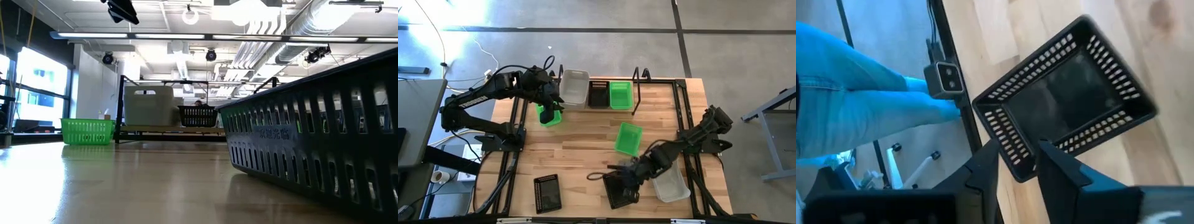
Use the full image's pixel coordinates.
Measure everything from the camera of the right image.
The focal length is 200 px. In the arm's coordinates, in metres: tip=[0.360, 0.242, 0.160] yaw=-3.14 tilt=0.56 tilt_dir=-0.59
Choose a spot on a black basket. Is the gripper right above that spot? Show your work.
Black basket: pixel (1070, 102)
Where the gripper would land: (1066, 121)
Gap right in the picture ≈ 0.003 m
Gap up in the picture ≈ 0.024 m
Picture right, in the arm's axes = (cos(yaw), sin(yaw)) = (cos(-3.14), sin(-3.14)) = (-1.000, -0.002)
Picture up, in the arm's axes = (-sin(yaw), cos(yaw)) = (0.002, -1.000)
Move = gap right × picture right + gap up × picture up = 0.003 × (-1.000, -0.002) + 0.024 × (0.002, -1.000) = (-0.003, -0.024) m
New position = tip + move = (0.360, 0.242) + (-0.003, -0.024) = (0.357, 0.218) m
Length of the move = √((-0.003)² + (-0.024)²) = 0.024 m
Lined up (within 0.02 m)? 0.024 ≥ 0.02, so no
